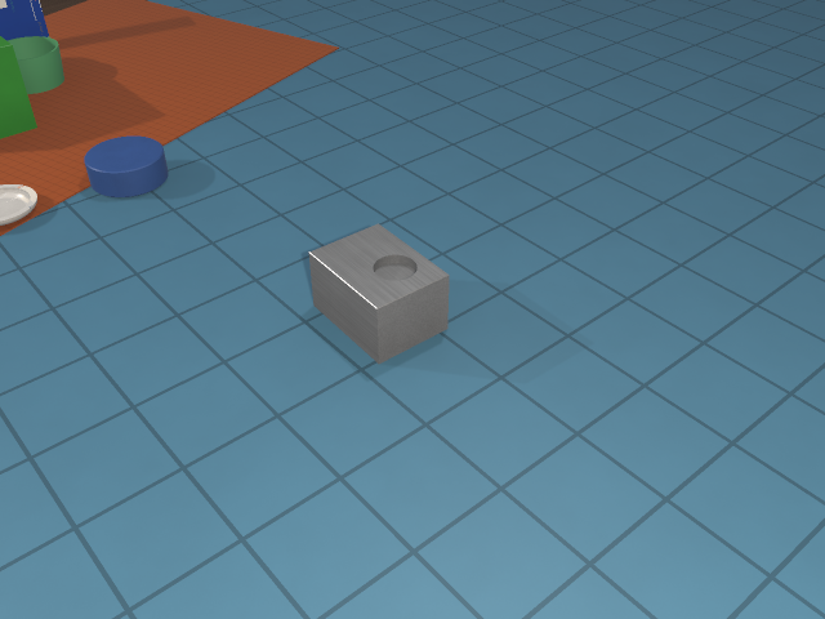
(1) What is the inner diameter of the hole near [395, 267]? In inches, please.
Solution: 1
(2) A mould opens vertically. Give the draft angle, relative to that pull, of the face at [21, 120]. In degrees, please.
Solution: 0
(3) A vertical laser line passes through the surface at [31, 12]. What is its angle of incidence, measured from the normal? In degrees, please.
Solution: 90
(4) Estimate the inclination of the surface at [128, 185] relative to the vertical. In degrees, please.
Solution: 0
